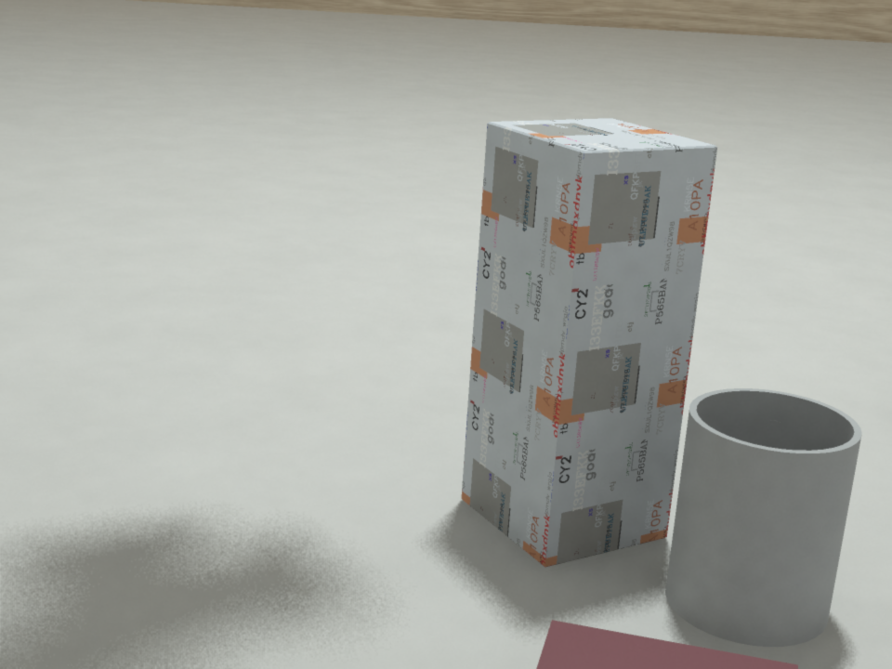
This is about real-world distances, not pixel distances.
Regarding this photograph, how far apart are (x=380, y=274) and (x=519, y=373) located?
459 mm

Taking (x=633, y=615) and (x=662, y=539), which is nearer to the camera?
(x=633, y=615)

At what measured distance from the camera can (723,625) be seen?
50.5 centimetres

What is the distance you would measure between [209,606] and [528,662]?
0.13 meters

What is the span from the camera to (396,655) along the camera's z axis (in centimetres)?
48.1

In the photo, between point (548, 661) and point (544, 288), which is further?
point (544, 288)

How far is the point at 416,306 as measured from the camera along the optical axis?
0.92m

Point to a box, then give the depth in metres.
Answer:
(583,331), 0.523 metres

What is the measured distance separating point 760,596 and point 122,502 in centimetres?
30.1

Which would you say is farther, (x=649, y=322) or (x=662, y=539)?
(x=662, y=539)

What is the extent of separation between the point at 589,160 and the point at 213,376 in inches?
13.58

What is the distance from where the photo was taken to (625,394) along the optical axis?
0.55 metres

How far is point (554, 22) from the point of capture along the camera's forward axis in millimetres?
3844

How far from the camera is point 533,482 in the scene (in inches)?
21.82

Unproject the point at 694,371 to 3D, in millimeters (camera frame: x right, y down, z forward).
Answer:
(167, 25, 821)

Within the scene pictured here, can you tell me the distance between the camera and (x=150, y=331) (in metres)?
0.83

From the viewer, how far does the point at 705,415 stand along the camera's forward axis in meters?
0.53

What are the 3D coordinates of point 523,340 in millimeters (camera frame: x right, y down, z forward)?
(35, 3, 549)
